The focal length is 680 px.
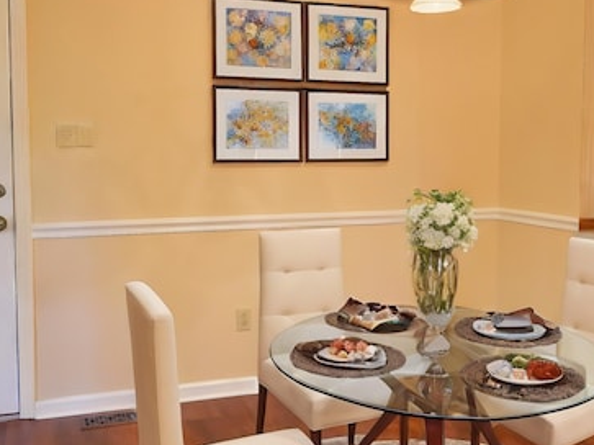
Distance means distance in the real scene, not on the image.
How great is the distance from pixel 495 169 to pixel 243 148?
1.51 metres

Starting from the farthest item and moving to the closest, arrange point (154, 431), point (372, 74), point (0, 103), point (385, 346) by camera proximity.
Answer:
point (372, 74) → point (0, 103) → point (385, 346) → point (154, 431)

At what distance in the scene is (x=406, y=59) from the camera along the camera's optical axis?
12.0 feet

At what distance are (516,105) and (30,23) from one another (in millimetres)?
2532

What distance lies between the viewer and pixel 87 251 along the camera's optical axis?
10.5 ft

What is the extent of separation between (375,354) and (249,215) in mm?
1594

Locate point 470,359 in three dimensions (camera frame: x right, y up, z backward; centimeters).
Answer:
(50, -39, -199)

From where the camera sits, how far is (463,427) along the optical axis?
313 centimetres

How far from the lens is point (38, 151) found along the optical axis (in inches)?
121

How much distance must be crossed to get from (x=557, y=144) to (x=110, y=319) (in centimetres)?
238

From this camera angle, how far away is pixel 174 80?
10.7 ft

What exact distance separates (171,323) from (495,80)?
292 centimetres

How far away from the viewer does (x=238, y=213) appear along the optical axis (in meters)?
3.44

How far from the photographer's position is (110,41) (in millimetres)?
3139

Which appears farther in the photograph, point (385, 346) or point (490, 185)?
point (490, 185)

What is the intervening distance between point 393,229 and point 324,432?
1199mm

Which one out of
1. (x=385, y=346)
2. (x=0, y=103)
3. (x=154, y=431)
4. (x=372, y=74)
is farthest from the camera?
(x=372, y=74)

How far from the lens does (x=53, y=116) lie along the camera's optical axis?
122 inches

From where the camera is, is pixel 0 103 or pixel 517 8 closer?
pixel 0 103

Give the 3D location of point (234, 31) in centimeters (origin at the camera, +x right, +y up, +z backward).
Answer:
(-31, 94, -330)

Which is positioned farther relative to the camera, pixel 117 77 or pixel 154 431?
pixel 117 77

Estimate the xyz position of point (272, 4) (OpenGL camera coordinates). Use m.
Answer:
(-0.12, 1.09, -3.36)

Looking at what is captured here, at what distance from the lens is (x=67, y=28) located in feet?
10.1
